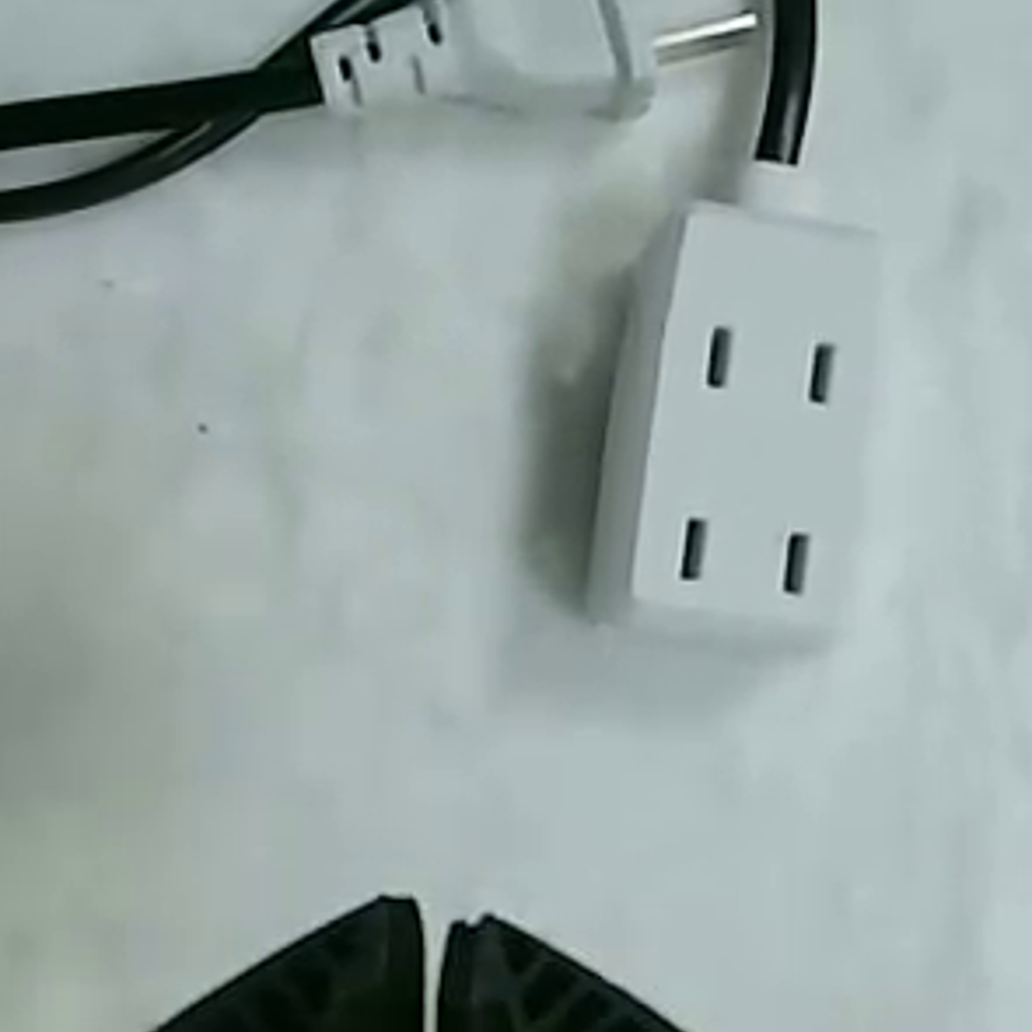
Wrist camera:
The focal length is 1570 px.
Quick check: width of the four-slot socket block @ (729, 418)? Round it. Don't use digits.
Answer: three centimetres
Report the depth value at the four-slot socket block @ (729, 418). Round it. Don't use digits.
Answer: eighteen centimetres
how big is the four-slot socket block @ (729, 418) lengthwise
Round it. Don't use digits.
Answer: five centimetres
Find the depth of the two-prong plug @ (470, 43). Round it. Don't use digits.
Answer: eighteen centimetres
